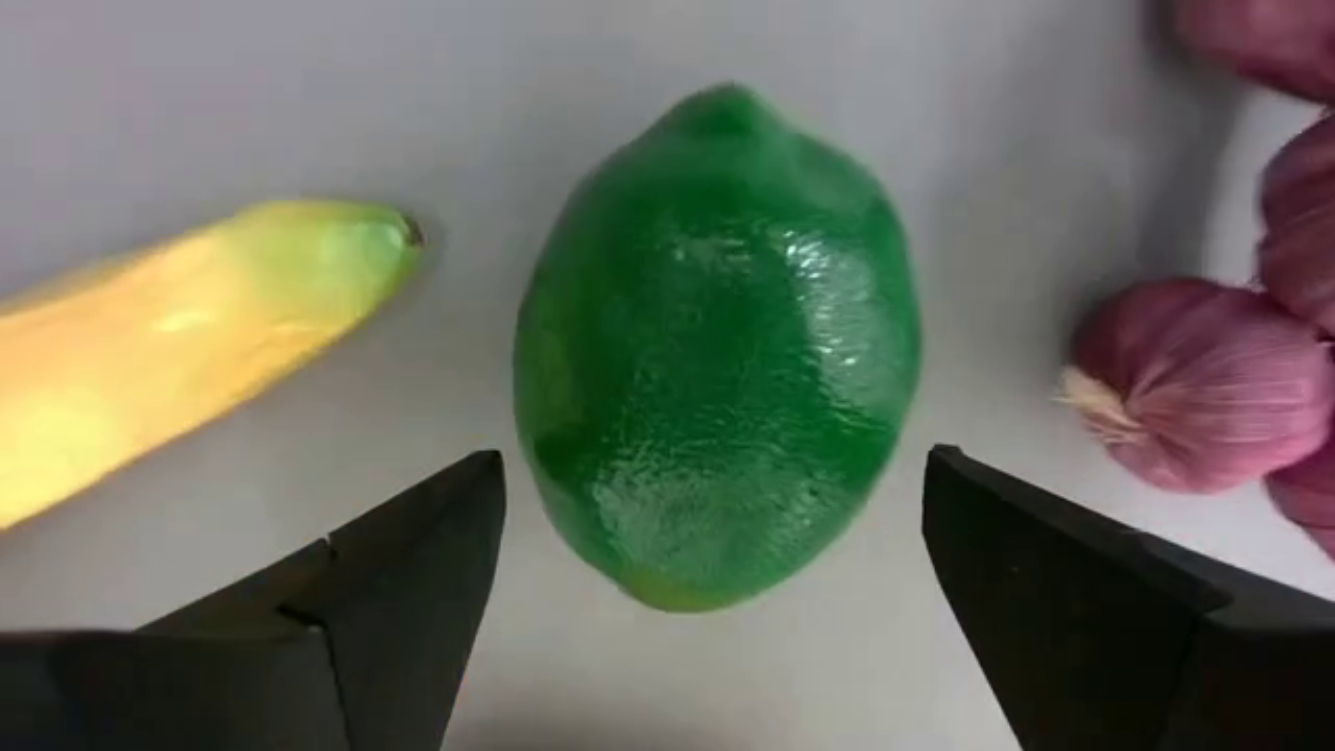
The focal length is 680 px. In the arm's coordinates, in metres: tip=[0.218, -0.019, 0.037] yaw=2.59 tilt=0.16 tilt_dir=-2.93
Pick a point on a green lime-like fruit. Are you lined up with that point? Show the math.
Green lime-like fruit: at (716, 345)
Spot straight below the gripper: (729, 487)
Error right in the image ≈ -0.005 m
Error up in the image ≈ 0.026 m
Image right, in the arm's axes = (cos(yaw), sin(yaw)) = (cos(2.59), sin(2.59)) = (-0.852, 0.524)
Image up, in the arm's axes = (-sin(yaw), cos(yaw)) = (-0.524, -0.852)
Move = error right * image right + error up * image up = -0.005 * (-0.852, 0.524) + 0.026 * (-0.524, -0.852) = (-0.009, -0.025) m
Target = tip + move = (0.218, -0.019) + (-0.009, -0.025) = (0.209, -0.044) m
Distance to move = sqrt((-0.009)^2 + (-0.025)^2) = 0.027 m
Lined up (within 0.02 m)? 0.027 >= 0.02, so no
